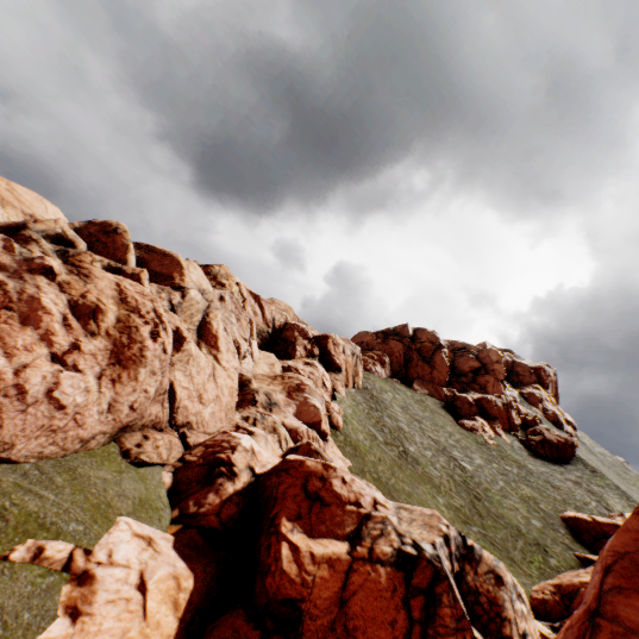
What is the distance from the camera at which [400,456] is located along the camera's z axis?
1387 inches

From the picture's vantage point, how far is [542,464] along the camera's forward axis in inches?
1901

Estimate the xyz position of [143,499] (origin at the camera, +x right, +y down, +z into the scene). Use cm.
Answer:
(-540, 562, 1179)

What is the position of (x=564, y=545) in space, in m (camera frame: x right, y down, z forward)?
(21.27, 19.70, 30.45)

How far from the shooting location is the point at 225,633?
944 cm

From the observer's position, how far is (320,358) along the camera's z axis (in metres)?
43.2

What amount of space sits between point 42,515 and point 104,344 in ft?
17.7

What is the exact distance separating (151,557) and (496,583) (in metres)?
11.2

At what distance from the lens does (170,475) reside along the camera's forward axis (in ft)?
45.2

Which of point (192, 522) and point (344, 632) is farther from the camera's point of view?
point (192, 522)

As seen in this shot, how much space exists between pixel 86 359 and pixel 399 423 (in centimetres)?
3601

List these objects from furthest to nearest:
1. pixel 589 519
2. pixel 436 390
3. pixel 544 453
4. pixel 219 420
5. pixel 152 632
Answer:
pixel 436 390 → pixel 544 453 → pixel 589 519 → pixel 219 420 → pixel 152 632

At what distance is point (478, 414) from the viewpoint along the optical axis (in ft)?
187

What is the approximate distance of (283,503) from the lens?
40.9 feet

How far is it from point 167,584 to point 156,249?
1618 cm

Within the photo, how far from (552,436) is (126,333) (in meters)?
60.2

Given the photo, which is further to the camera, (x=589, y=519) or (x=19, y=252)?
(x=589, y=519)

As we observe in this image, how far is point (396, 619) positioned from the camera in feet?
33.5

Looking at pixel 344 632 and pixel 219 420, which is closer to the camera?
pixel 344 632

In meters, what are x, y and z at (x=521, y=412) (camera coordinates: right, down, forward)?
(36.29, 16.87, 64.89)

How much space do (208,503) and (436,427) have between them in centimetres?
4045

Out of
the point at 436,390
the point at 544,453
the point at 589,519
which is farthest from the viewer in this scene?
the point at 436,390

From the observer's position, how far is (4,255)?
45.0 ft
